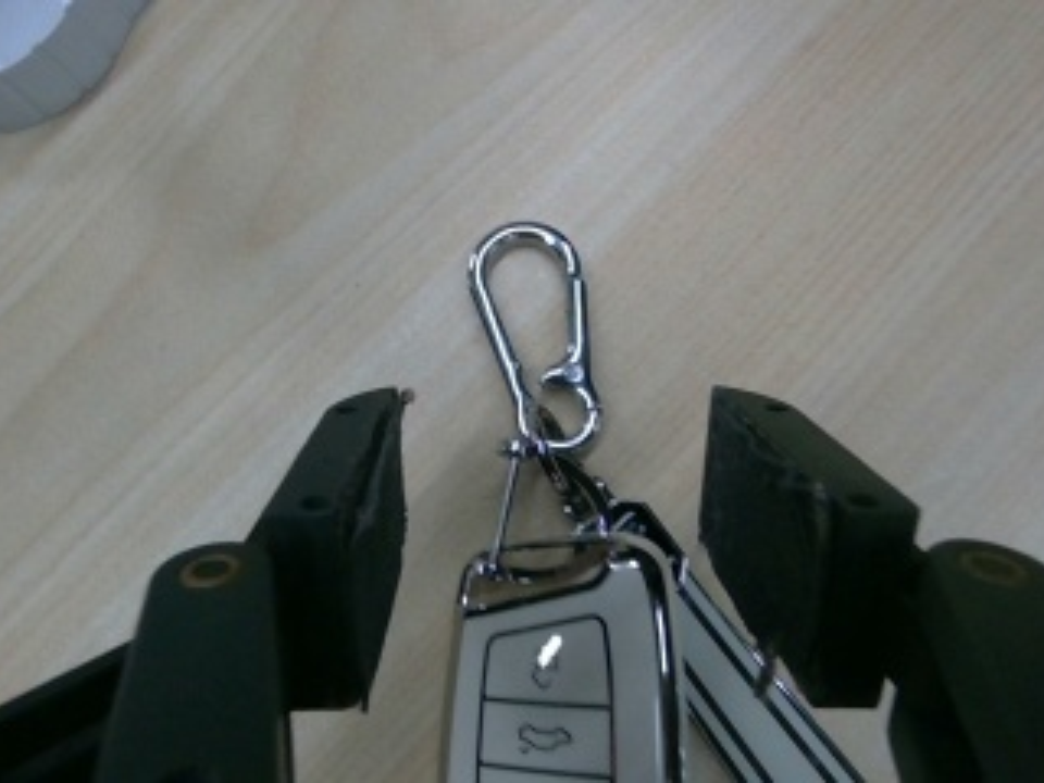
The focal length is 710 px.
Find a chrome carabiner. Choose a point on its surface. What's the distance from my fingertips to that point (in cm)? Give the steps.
Where the fingertips would meet: at (559, 438), depth ≈ 11.4 cm
Chrome carabiner: at (539, 236), depth ≈ 13.8 cm
Forward = object depth − fingertip depth = 13.8 − 11.4 = 2.4 cm
Right of the fingertips ≈ -0.2 cm
Down from the fingertips ≈ -3.8 cm
Total distance = √(forward² + right² + down²) = √(2.4² + (-0.2)² + (-3.8)²) = 4.5 cm
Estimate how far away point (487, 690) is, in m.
0.115
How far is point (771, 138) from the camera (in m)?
0.140
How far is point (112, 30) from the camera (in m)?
0.146
